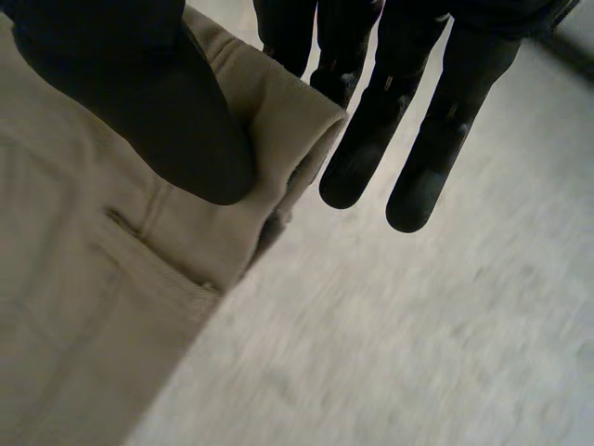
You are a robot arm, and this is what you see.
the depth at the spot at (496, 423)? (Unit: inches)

21.3 inches

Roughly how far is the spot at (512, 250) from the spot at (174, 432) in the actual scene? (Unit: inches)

25.7 inches

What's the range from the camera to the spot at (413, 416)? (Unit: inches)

20.5 inches

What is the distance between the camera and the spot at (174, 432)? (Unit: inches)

18.2 inches

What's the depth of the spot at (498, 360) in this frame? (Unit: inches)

23.1 inches

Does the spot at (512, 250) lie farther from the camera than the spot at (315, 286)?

yes

